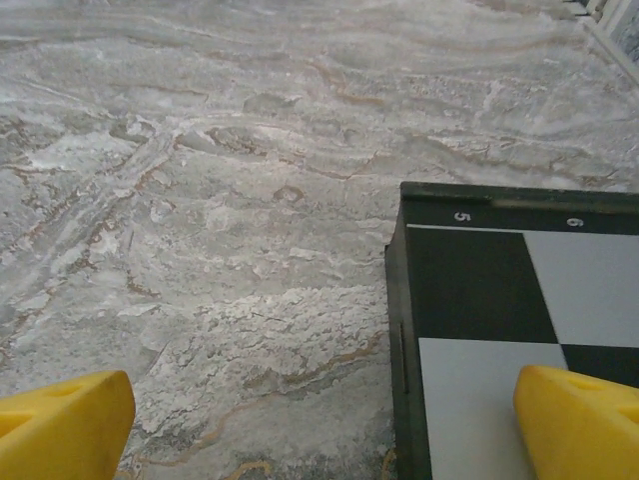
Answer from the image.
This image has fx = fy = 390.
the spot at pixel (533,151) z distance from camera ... 8.6 in
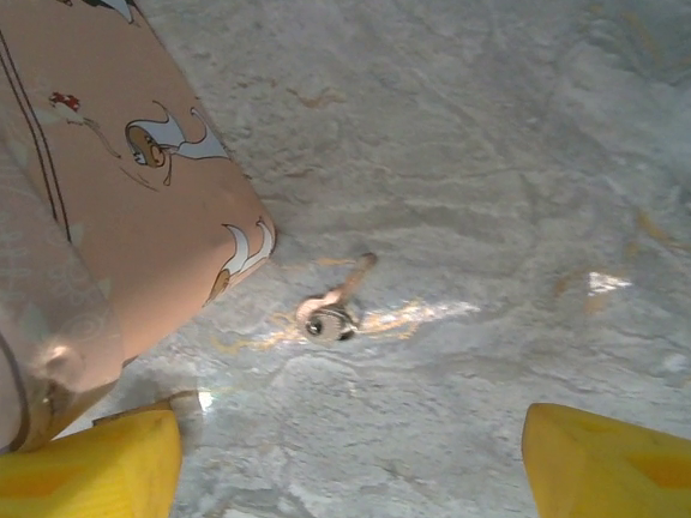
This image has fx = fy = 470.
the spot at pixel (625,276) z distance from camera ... 4.8 in
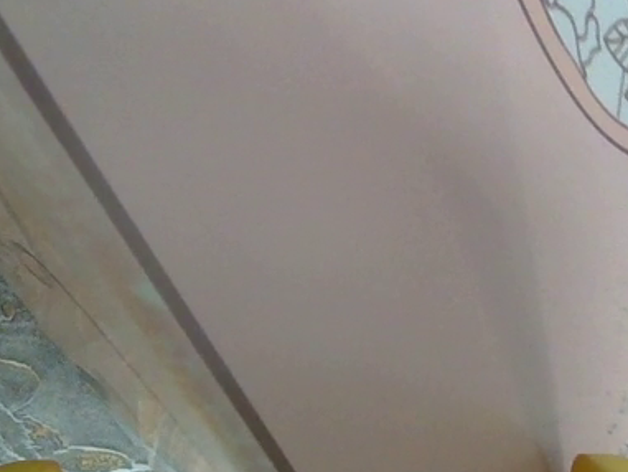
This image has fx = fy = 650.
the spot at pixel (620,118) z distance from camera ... 4.0 in
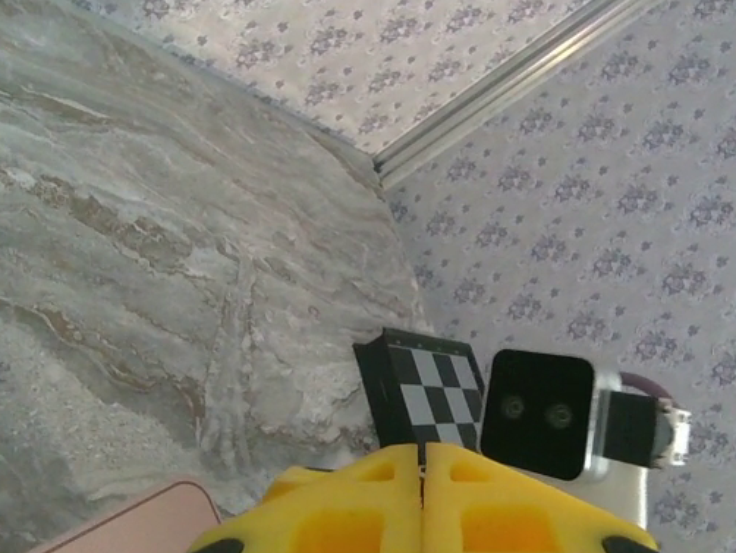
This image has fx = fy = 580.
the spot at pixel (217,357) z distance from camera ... 17.5 in
